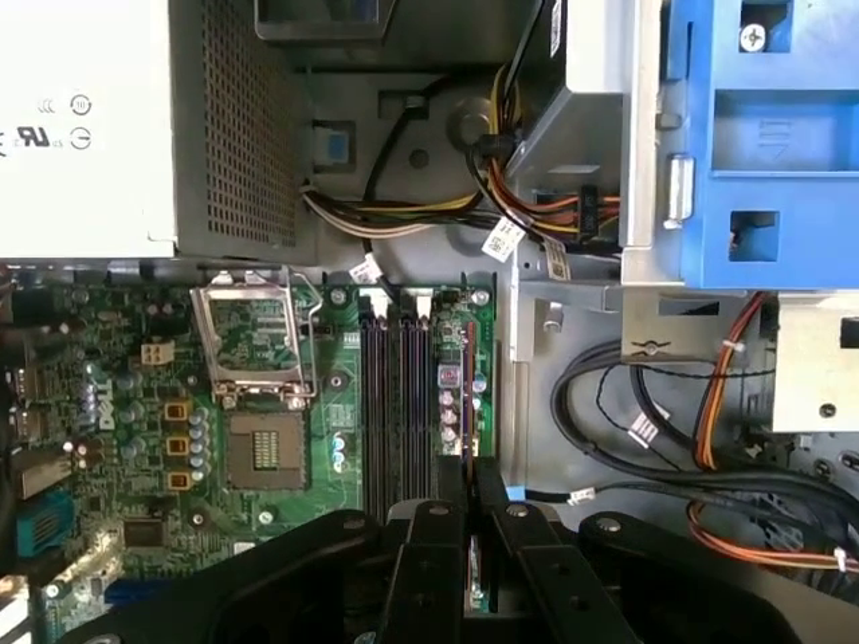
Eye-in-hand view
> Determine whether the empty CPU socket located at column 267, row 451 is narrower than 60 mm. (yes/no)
yes
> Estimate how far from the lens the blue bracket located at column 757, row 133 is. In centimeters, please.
about 11.6 cm
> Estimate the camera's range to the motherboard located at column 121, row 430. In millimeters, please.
about 275 mm
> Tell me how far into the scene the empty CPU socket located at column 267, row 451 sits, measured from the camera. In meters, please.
about 0.275 m
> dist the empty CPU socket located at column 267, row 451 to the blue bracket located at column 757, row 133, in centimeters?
about 24.8 cm
